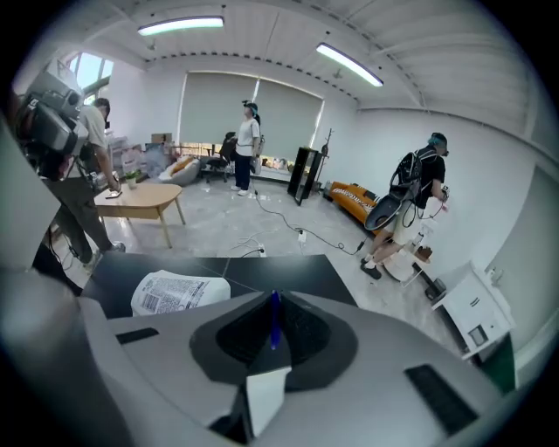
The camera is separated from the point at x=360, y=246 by 1.578 metres.
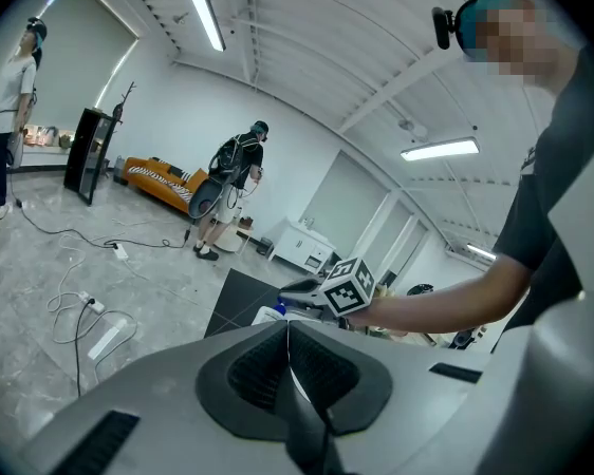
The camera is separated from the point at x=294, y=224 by 2.828 metres.
